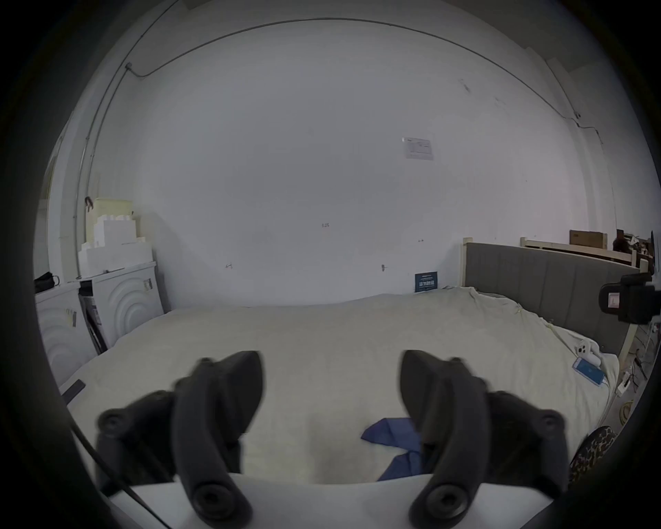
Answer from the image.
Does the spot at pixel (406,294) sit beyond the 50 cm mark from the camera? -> Yes
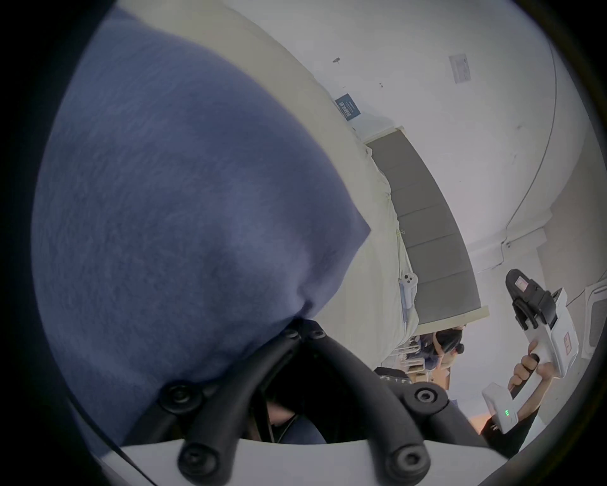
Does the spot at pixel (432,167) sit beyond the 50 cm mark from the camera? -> Yes
